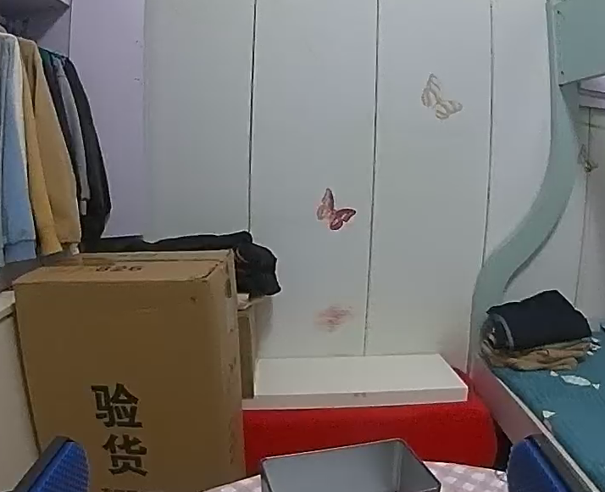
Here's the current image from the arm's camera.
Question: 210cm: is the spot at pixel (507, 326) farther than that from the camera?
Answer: no

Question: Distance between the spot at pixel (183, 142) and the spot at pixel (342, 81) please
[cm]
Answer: approximately 55.6cm

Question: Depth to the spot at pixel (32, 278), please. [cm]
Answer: approximately 101.1cm

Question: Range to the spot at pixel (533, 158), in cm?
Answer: approximately 171.1cm

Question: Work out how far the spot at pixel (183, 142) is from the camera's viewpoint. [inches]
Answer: approximately 66.0in

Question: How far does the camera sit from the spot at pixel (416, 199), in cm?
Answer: approximately 172.9cm

